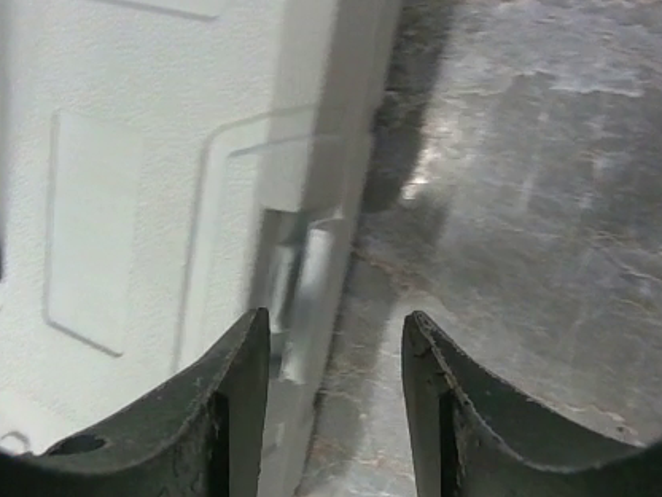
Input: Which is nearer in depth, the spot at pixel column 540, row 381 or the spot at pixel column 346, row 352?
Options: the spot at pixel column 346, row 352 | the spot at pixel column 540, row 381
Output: the spot at pixel column 540, row 381
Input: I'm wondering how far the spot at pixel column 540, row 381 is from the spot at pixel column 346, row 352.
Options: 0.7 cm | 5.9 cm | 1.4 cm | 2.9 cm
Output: 5.9 cm
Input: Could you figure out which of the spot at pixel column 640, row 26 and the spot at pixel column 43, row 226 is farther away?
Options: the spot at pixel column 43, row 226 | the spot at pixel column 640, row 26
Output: the spot at pixel column 43, row 226
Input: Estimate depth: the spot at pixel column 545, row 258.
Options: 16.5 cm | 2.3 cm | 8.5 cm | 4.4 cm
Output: 16.5 cm
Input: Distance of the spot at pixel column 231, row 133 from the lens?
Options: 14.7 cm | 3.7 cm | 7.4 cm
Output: 14.7 cm
